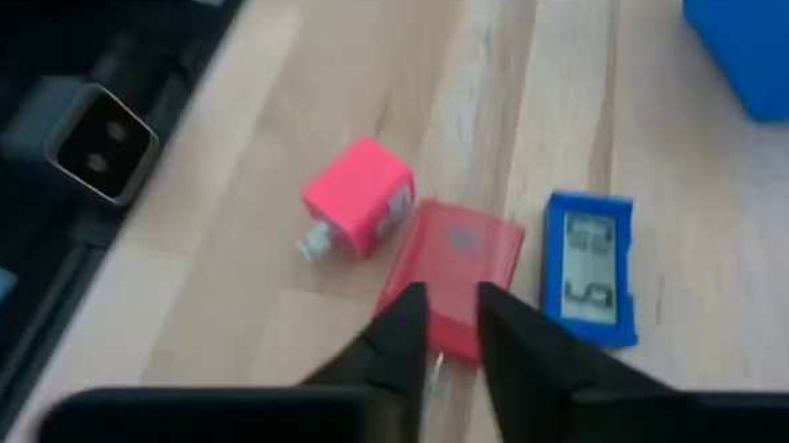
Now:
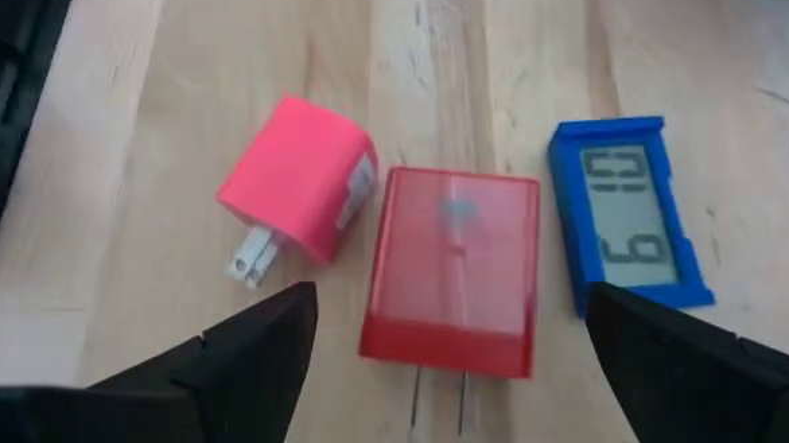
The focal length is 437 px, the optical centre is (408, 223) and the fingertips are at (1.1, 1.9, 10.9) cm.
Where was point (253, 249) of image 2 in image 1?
[317, 235]
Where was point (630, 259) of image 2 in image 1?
[585, 300]
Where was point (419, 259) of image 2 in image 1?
[427, 265]
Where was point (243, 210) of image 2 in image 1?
[318, 206]
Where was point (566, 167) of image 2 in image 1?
[553, 223]
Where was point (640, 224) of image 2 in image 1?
[598, 276]
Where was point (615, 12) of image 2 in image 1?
[623, 115]
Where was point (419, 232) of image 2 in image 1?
[433, 248]
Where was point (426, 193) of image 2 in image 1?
[443, 222]
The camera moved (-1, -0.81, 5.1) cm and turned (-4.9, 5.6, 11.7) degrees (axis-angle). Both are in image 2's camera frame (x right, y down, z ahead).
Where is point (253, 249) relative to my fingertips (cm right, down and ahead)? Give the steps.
Same point in image 1: (317, 235)
Lens distortion: small
Corrected for the turn = (317, 235) rotated by (4.9, -5.6, -11.7) degrees = (272, 221)
Parallax in y = 221 - 249 = -28 px
Pixels from centre = 221 - 223 = -2 px
Depth = (focal length * move down - pixels from centre * move ahead) / parallax = (437 * (-0.81) - (-2) * 5.1) / (-28) = (-353.97 - (-10.2)) / (-28) = -343.77 / (-28) = 12.3 cm
Right of the camera = (x - centre x) * depth / focal length = (253 - 408) * 12.3 / 437 = -4.4 cm
Down from the camera = (y - centre y) * depth / focal length = (249 - 223) * 12.3 / 437 = 0.7 cm
From the fingertips = (right, down, depth) - fingertips = (-4.4, 0.7, 12.3) - (1.1, 1.9, 10.9) = (-5.5, -1.2, 1.4) cm
Between the fingers? no
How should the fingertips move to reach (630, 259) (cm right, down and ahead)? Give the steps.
Same point in image 1: (585, 300)
Lens distortion: small
Corrected for the turn = (585, 300) rotated by (4.9, -5.6, -11.7) degrees = (544, 229)
Parallax in x = 544 - 630 = -86 px
Pixels from centre = 544 - 408 = 136 px
Depth = (focal length * move right - pixels from centre * move ahead) / parallax = (437 * (-1) - 136 * 5.1) / (-86) = (-437 - 693.6) / (-86) = -1130.6 / (-86) = 13.1 cm
Right of the camera = (x - centre x) * depth / focal length = (630 - 408) * 13.1 / 437 = 6.7 cm
Down from the camera = (y - centre y) * depth / focal length = (259 - 223) * 13.1 / 437 = 1.1 cm
From the fingertips = (right, down, depth) - fingertips = (6.7, 1.1, 13.1) - (1.1, 1.9, 10.9) = (5.6, -0.8, 2.2) cm
Between the fingers? no
